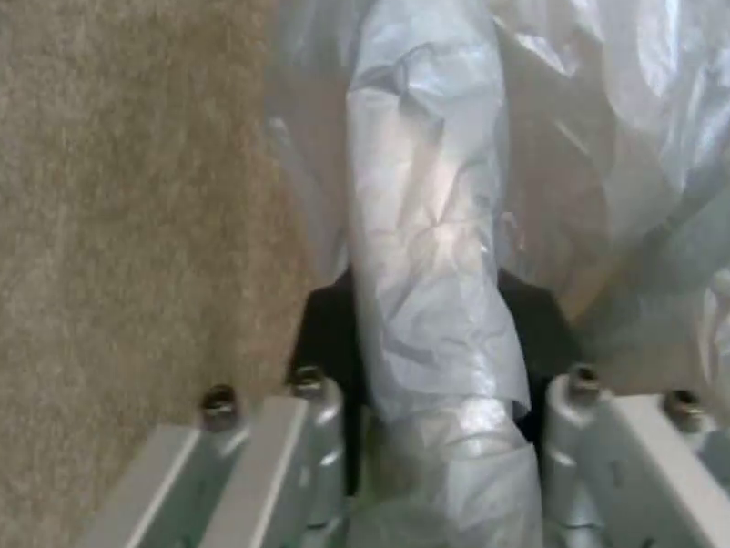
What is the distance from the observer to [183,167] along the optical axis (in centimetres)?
34.1

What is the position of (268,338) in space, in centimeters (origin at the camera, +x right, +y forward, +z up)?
(-7.1, 33.3, -3.6)

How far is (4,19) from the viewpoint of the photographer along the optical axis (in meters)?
0.332

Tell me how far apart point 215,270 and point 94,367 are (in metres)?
0.091

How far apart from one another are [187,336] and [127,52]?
0.568ft

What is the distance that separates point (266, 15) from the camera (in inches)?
14.95

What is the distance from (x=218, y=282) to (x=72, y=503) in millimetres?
139

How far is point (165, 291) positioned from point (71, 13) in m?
0.179

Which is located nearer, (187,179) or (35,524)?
(35,524)

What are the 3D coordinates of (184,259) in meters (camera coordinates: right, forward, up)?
(-0.132, 0.329, 0.008)

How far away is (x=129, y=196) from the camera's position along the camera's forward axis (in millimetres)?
329

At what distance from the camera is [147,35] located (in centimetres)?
35.4

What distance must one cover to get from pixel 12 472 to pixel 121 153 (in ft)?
0.566

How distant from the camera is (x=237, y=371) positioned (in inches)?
12.74

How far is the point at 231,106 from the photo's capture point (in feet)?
1.176

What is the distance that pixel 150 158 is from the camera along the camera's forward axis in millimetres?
337

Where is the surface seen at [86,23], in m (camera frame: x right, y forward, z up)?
(-0.213, 0.345, 0.144)

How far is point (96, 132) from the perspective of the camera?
13.07 inches

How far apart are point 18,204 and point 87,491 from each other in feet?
0.507
